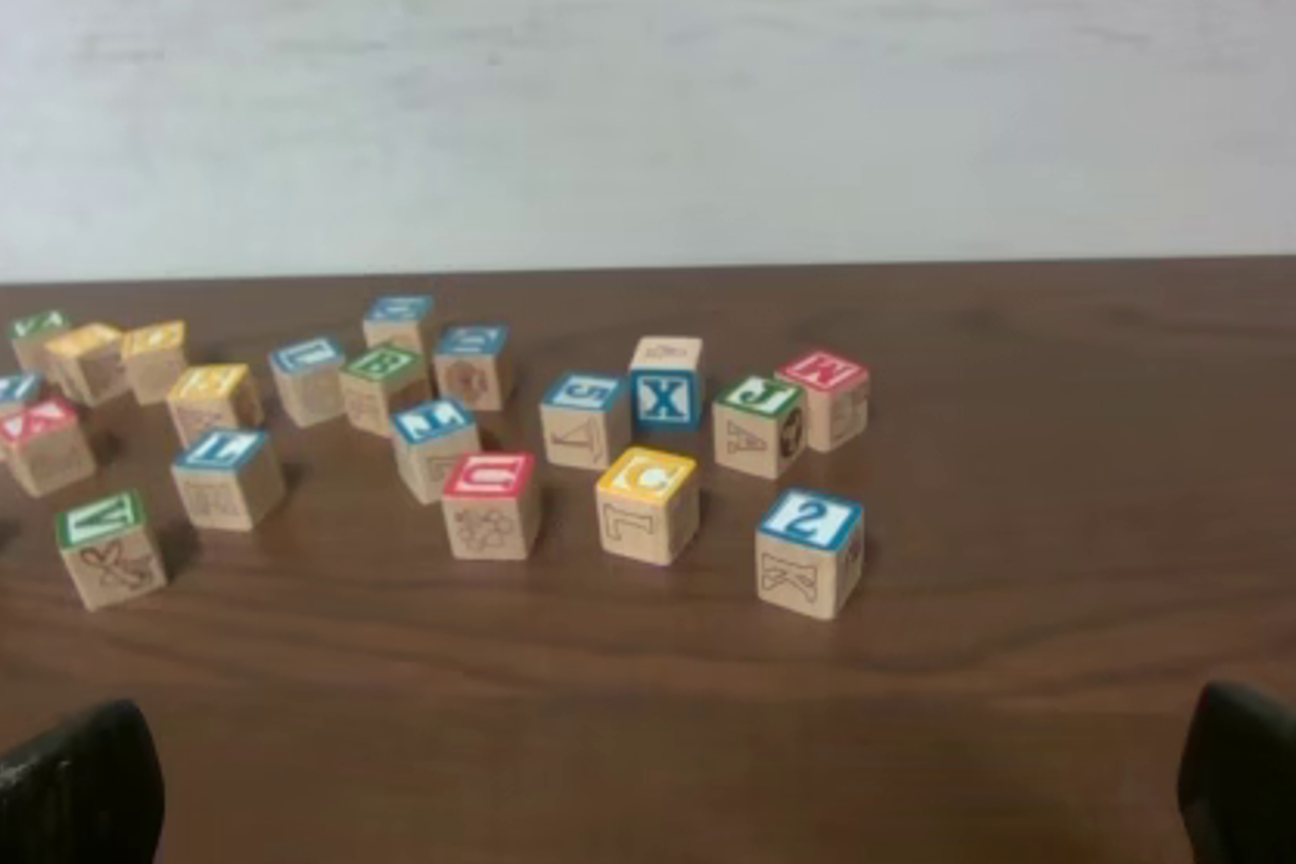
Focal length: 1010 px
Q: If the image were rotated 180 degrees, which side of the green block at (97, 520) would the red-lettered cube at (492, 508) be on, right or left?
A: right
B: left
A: B
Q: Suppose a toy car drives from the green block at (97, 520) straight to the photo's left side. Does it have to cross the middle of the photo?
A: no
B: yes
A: A
